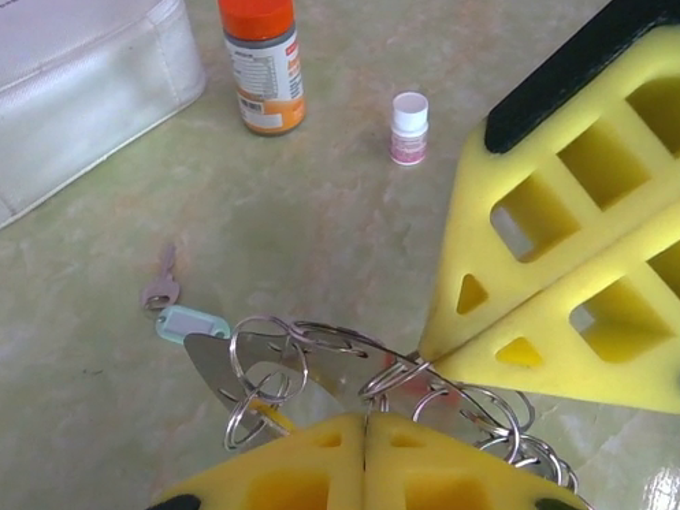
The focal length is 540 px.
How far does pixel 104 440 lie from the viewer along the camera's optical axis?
0.995 ft

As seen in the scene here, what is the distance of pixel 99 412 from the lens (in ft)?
1.028

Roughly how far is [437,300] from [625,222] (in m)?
0.030

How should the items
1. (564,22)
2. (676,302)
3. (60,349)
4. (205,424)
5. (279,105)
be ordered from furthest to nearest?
(564,22) → (279,105) → (60,349) → (205,424) → (676,302)

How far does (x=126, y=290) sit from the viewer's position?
361 mm

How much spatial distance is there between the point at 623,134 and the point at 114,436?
0.309 m

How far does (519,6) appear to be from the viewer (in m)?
0.552

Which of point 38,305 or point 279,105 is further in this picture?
point 279,105

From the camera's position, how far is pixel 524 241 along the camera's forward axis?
0.283ft

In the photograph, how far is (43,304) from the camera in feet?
1.175

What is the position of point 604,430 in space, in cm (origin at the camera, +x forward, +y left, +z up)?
(29.2, -14.6, -9.7)

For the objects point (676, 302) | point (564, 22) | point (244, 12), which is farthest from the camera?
point (564, 22)

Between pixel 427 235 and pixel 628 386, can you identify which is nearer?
pixel 628 386

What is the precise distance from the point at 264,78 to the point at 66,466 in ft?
0.920

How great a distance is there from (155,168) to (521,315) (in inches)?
15.65

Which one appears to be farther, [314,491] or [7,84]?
[7,84]

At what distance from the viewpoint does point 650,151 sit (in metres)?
0.068

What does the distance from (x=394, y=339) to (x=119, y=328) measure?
0.173m

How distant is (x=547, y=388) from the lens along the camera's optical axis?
3.11 inches

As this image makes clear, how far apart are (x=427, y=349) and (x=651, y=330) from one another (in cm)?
3.3

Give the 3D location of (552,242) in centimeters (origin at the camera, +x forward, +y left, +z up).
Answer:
(8.0, -3.2, 0.2)

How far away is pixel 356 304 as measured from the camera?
1.141 ft

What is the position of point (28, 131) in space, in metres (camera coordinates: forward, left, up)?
(0.370, 0.213, 0.084)
